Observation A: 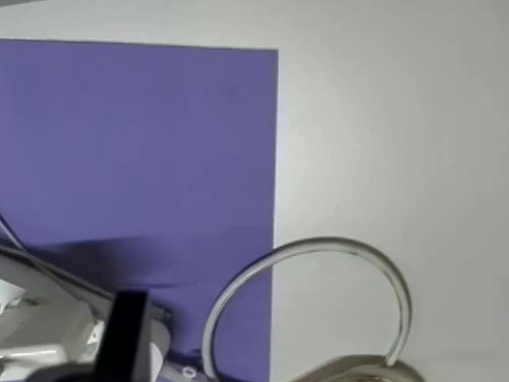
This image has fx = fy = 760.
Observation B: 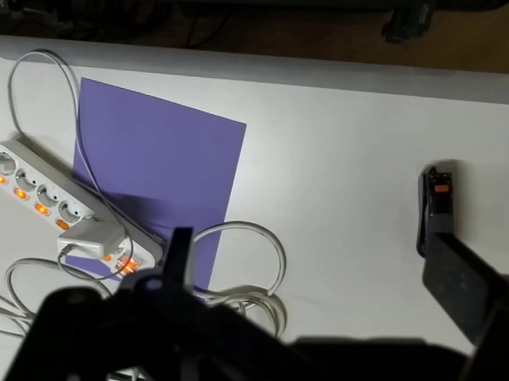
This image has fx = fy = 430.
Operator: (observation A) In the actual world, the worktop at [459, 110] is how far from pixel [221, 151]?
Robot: 6.9 inches
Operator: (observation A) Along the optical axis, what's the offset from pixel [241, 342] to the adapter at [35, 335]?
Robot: -3.8 inches
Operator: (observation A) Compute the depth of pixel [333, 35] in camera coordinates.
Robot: 21.5 inches
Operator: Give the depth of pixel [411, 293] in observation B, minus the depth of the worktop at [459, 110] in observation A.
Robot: 3.7 inches
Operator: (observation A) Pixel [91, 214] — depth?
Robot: 23.9 inches
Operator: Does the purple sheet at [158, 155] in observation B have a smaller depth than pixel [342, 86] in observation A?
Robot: nope
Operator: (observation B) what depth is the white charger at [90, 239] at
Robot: 23.4 inches
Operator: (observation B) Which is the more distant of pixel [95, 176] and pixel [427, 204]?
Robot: pixel [95, 176]
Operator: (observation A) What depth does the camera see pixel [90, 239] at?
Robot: 24.2 inches
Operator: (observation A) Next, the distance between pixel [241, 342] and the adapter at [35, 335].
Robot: 7.0 inches
